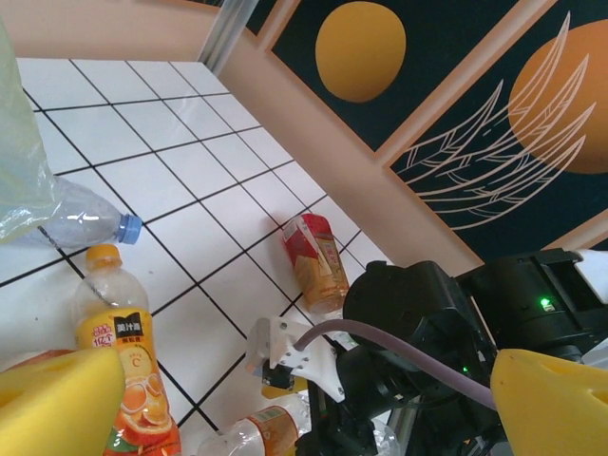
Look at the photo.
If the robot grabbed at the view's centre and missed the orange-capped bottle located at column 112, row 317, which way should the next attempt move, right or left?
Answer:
Left.
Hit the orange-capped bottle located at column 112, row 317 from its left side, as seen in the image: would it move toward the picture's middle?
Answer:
Yes.
